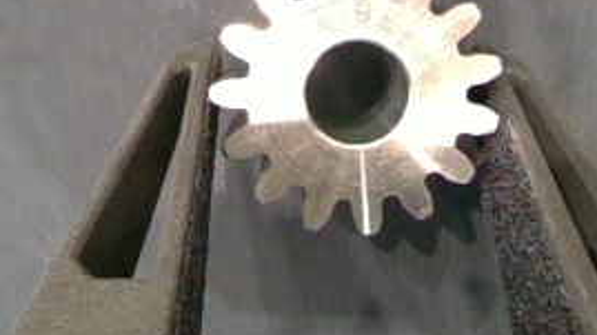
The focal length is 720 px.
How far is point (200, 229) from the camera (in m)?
0.093
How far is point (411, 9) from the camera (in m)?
0.108
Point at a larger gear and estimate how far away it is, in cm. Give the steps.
Position in the image: (382, 52)
Opposite edges: (244, 124), (464, 54)
Apparent size = sqrt((464 - 244)^2 + (124 - 54)^2) = 231 px
Physical size: about 3.4 cm
Distance from the camera = focal length * physical size / apparent size = 720 * 3.4 / 231 = 10.6 cm
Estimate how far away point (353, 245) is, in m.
0.145
